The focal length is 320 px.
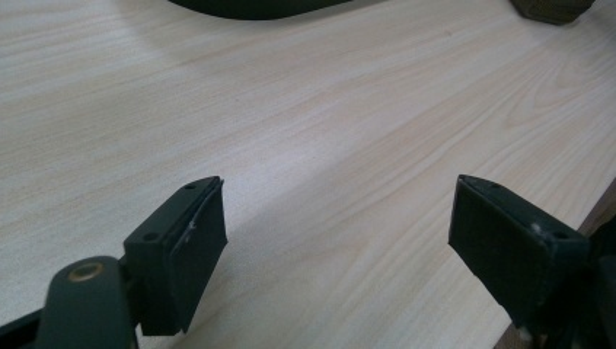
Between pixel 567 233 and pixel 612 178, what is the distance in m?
0.22

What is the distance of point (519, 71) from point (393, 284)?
20.3 cm

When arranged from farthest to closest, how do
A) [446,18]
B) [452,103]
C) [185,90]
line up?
[446,18]
[452,103]
[185,90]

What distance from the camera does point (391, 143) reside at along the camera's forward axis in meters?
0.17

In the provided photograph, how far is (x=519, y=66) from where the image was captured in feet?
0.80

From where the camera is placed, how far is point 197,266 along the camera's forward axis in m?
0.08

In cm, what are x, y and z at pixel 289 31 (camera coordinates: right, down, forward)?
(-1.1, -8.6, 18.8)

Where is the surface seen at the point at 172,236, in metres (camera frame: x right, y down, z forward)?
(-0.029, 0.013, 0.066)

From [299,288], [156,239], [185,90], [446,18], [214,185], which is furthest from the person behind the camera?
[446,18]

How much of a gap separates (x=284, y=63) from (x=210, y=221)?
0.12 metres

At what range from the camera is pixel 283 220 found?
0.14 meters

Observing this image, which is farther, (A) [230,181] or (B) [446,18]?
(B) [446,18]

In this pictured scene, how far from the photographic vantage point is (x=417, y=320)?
0.14 m

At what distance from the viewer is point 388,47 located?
208 millimetres

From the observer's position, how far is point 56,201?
0.384 ft

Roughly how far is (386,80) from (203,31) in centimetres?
11.0

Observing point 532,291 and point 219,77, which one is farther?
point 219,77

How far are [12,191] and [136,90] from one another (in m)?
0.06

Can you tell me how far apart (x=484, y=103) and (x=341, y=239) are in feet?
0.48

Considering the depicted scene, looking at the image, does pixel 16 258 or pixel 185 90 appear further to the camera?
pixel 185 90

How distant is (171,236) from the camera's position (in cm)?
6.6

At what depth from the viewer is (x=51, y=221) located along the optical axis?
0.11 metres

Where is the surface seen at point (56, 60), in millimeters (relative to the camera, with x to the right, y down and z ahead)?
(-113, -51, 140)
